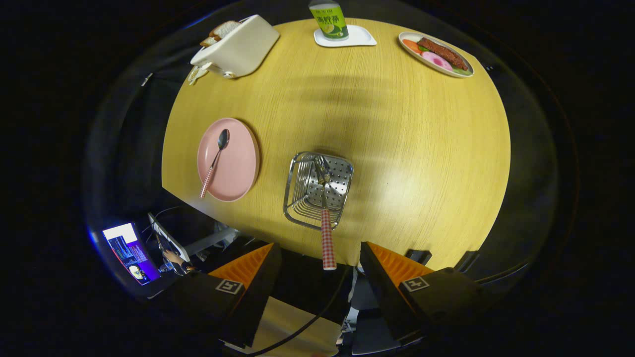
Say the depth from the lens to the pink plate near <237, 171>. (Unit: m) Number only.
0.33
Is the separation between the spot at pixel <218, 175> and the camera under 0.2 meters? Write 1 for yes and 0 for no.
0
